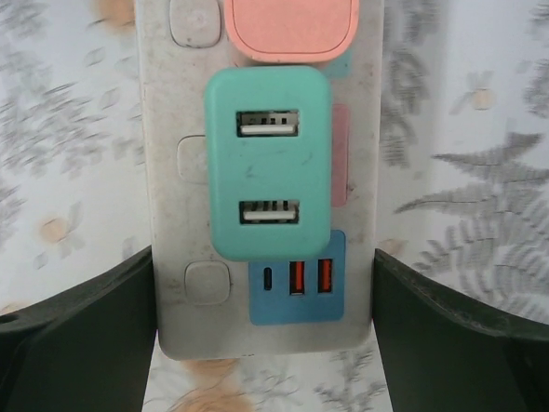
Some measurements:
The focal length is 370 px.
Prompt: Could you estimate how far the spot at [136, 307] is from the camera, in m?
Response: Roughly 0.112 m from the viewpoint.

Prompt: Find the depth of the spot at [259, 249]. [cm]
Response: Looks like 9.8 cm.

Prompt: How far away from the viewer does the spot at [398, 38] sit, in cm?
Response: 14.6 cm from the camera.

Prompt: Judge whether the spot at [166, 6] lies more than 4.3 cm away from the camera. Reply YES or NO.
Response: YES

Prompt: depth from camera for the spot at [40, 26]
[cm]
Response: Approximately 13.3 cm.

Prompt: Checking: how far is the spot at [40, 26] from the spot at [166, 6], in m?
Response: Around 0.060 m, point to point.

